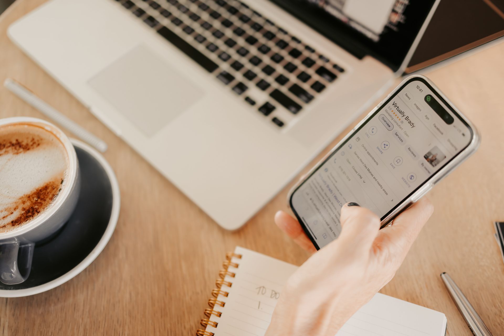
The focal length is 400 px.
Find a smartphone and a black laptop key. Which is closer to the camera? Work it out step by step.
Smartphone: at (386, 160), depth ≈ 31.3 cm
Black laptop key: at (188, 49), depth ≈ 47.4 cm
Depths: 31.3 < 47.4
Answer: smartphone
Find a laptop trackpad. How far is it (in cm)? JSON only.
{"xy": [146, 89], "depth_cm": 44.9}
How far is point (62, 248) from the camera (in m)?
0.345
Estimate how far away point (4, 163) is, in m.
0.338
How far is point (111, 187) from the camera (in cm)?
37.0
